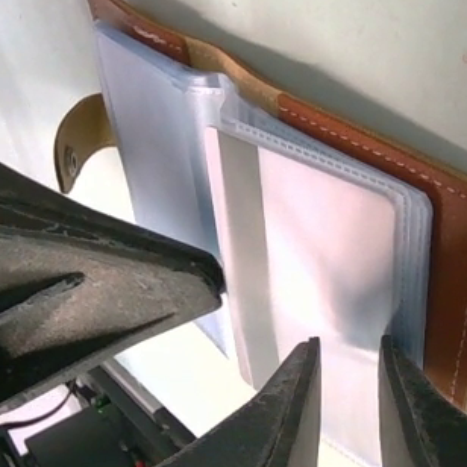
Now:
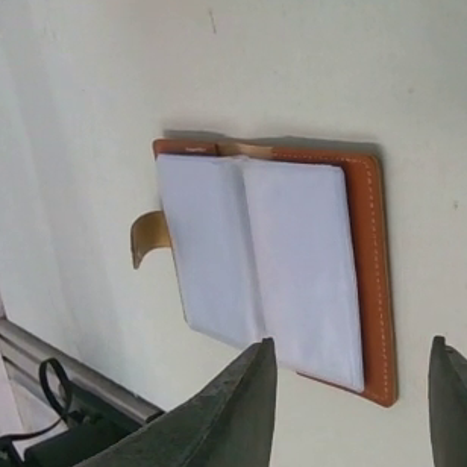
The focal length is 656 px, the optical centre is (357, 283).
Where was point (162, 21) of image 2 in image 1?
out of view
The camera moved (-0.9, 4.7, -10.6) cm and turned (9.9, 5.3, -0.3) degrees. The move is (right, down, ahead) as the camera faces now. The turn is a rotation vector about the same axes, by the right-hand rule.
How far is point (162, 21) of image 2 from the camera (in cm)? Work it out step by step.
In image 1: out of view, so can't triangulate
Depth ≈ 31.2 cm
